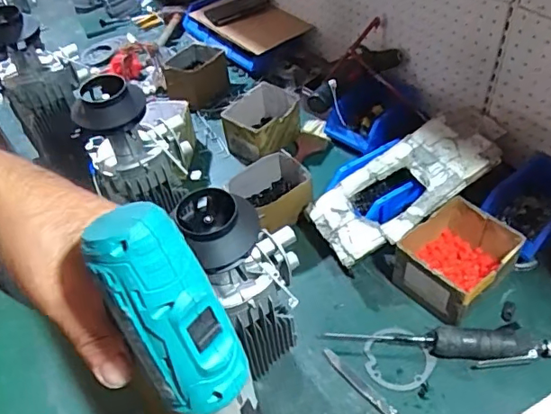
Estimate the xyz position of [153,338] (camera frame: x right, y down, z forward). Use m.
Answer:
(-0.061, 0.066, 0.261)

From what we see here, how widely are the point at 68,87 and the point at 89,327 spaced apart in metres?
0.901

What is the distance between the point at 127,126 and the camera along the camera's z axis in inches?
29.87

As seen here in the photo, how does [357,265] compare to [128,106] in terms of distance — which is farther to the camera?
[357,265]

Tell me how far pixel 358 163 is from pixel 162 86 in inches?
25.28

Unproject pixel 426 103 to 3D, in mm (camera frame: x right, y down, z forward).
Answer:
(326, -225, 1124)

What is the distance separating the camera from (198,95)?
4.345ft

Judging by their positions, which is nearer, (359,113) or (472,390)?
(472,390)

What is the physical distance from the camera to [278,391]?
0.766m

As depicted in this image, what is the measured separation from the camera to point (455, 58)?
1.009m

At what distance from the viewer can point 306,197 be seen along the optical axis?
942 mm

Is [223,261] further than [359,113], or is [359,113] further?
[359,113]

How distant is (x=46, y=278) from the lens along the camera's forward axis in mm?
281

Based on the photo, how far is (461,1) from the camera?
93.5 cm

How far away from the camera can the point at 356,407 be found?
0.743 m

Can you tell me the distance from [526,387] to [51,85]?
38.56 inches

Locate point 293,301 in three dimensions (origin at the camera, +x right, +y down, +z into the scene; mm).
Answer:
(24, 126, 686)

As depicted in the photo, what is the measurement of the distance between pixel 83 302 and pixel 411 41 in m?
0.967

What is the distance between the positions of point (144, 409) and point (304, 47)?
1100 millimetres

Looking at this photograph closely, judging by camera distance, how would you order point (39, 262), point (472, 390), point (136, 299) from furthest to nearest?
1. point (472, 390)
2. point (39, 262)
3. point (136, 299)

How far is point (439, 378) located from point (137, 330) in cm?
61.3

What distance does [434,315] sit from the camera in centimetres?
81.4

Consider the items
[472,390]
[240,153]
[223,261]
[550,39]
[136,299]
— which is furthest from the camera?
[240,153]
